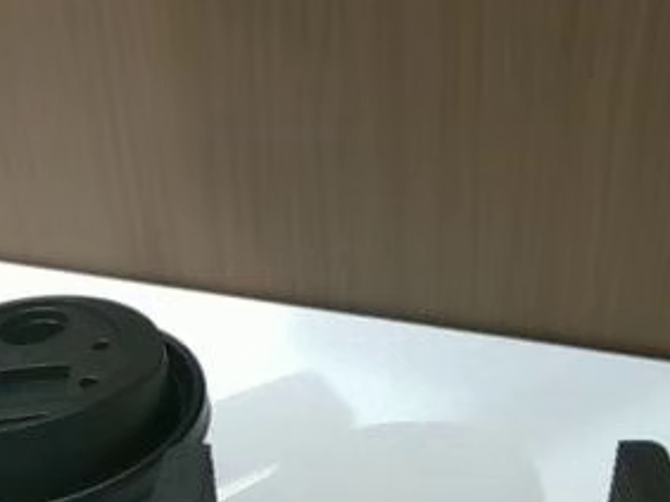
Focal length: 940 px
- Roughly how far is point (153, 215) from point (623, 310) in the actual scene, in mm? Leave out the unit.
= 234
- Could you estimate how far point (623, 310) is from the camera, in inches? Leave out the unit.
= 16.3
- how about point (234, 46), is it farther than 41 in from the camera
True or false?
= False
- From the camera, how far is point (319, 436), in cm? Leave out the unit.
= 38.2
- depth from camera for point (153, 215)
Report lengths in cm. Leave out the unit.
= 47.8
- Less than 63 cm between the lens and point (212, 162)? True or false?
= True
